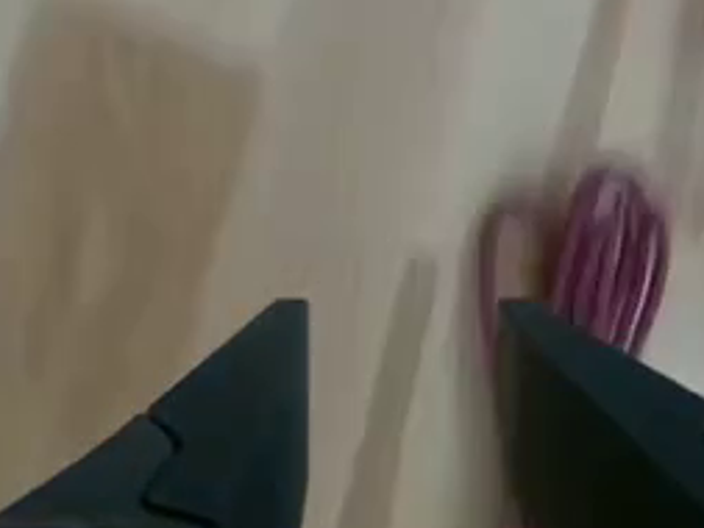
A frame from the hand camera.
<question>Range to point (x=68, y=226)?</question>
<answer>That's 16.5 cm.</answer>
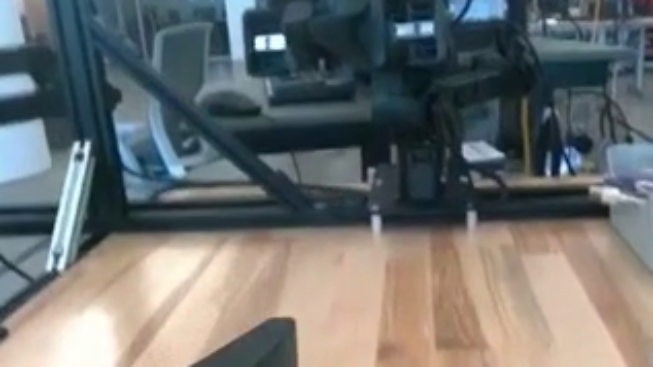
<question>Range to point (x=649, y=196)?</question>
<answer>That's 55.7 cm.</answer>
